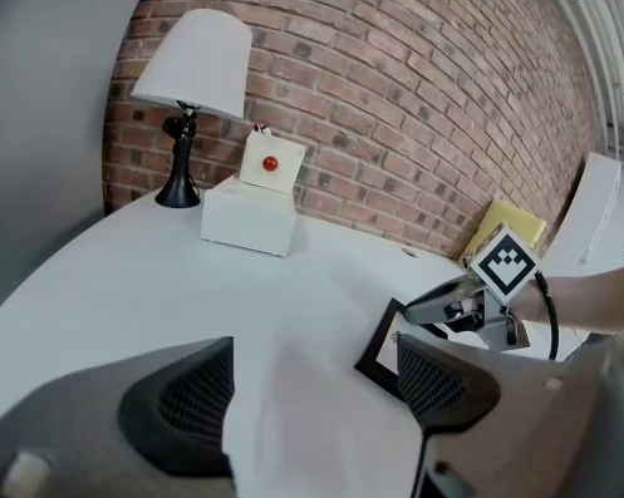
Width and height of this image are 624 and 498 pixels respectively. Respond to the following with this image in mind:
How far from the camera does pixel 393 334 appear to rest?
0.227 meters

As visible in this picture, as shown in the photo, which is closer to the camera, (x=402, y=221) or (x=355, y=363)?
(x=355, y=363)

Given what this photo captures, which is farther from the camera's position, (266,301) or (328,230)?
(328,230)

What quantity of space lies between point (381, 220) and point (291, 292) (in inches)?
17.23

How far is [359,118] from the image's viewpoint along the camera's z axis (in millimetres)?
418

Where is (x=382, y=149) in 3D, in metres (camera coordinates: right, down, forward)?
(0.191, -0.274, 0.465)

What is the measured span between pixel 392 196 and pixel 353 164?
0.529 ft

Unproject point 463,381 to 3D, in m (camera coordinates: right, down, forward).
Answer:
(0.044, 0.040, 0.039)

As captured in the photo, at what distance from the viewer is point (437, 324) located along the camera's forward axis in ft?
0.914

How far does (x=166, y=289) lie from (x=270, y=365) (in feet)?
0.463

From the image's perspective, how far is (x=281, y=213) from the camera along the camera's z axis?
27.7 cm

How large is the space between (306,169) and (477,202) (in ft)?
2.216

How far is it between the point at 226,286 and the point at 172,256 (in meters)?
0.092

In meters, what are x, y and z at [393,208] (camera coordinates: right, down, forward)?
(0.258, -0.128, 0.563)

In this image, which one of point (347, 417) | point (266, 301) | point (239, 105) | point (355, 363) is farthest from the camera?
point (239, 105)

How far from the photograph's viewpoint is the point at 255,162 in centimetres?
34.6

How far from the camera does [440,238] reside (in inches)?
25.59

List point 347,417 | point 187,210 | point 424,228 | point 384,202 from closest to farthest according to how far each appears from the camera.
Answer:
1. point 347,417
2. point 187,210
3. point 384,202
4. point 424,228

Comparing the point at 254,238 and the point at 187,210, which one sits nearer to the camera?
the point at 254,238

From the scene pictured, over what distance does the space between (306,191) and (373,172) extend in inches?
7.71

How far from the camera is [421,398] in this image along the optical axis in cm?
5.8

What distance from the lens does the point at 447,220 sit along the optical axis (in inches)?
24.05

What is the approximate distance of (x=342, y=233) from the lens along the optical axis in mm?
509
